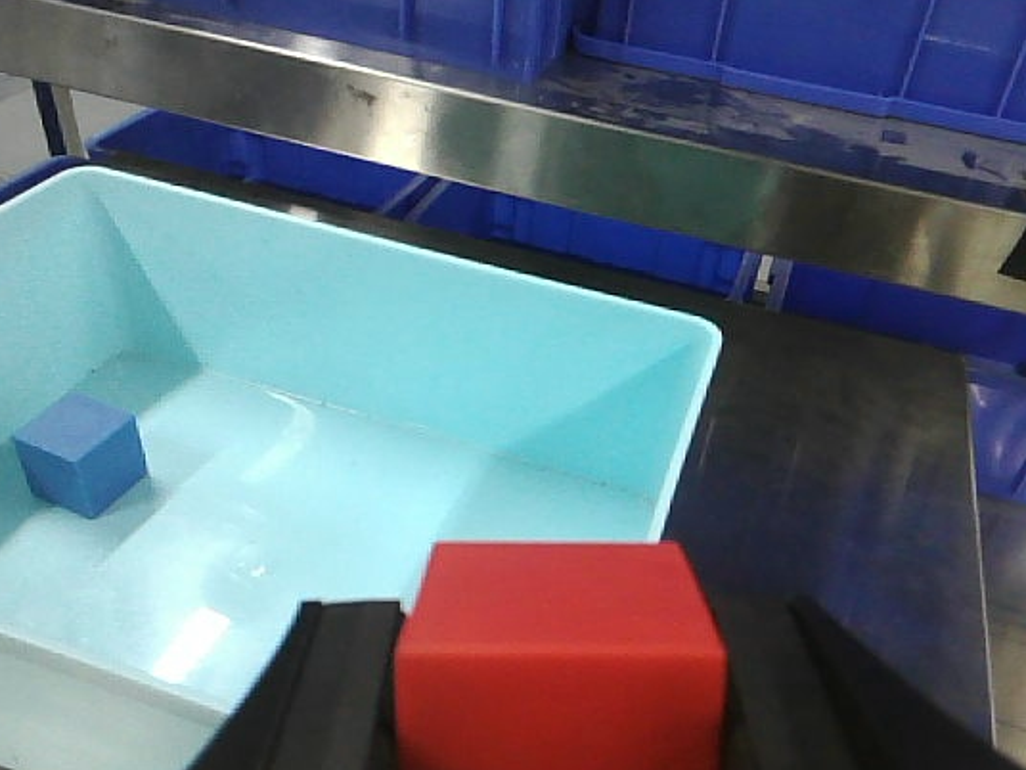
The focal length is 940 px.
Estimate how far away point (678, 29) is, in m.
0.70
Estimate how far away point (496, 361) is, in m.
0.44
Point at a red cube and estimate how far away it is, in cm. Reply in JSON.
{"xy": [563, 717], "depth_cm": 9.5}
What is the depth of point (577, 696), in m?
0.09
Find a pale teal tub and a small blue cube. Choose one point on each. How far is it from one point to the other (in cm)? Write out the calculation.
Pale teal tub: pixel (416, 286), depth ≈ 43.2 cm
Small blue cube: pixel (79, 452), depth ≈ 39.5 cm
Gap across the image ≈ 15.3 cm
Depth gap = 43.2 - 39.5 = 3.7 cm
Straight-line distance = √(gap across the image² + depth gap²) = √(15.3² + 3.7²) = 15.7 cm
